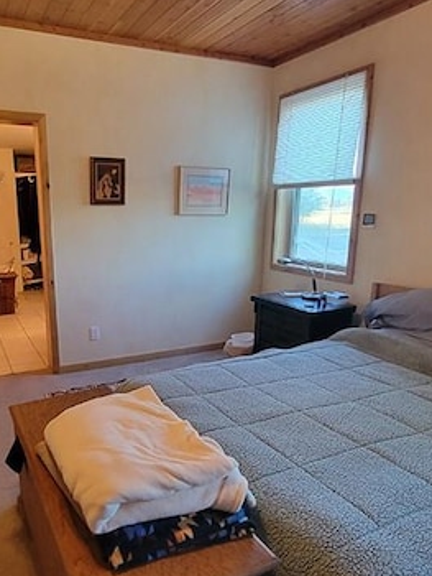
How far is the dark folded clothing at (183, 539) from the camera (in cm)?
110.6
